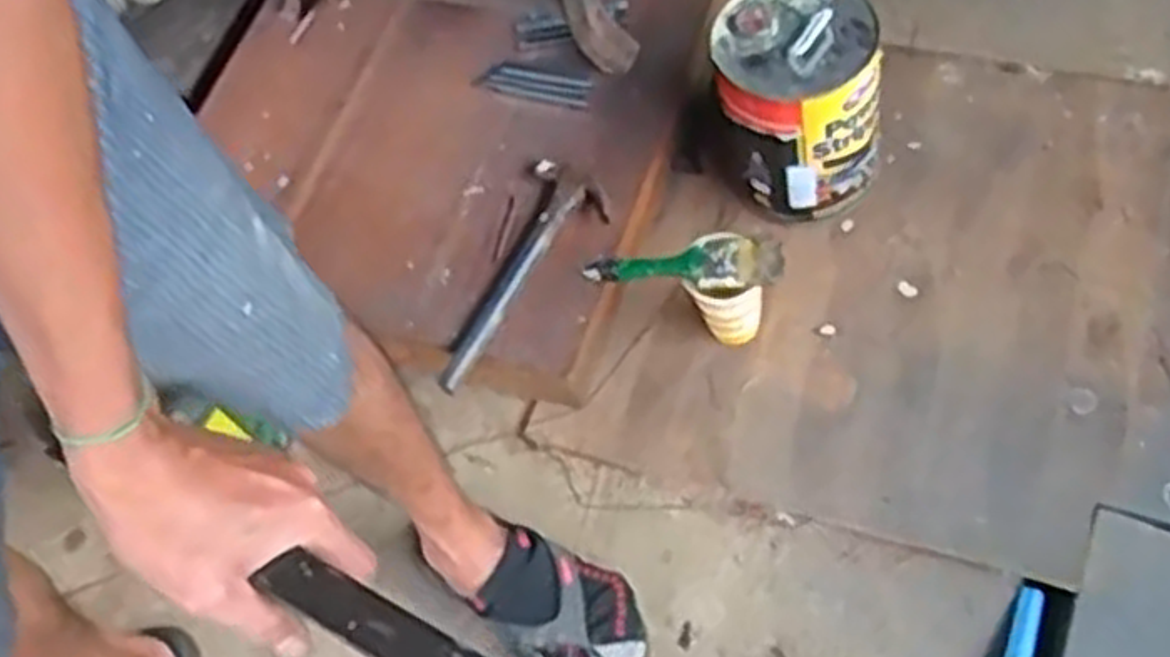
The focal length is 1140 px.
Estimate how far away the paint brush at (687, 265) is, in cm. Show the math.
Opposite edges: (582, 269), (784, 268)
True size across the view ≈ 19.4 cm
Size in the image = √((784 − 582)² + (269 − 268)²) = 202 px
Depth = focal length × true size ÷ size in the image = 1140 × 19.4 ÷ 202 = 109.5 cm
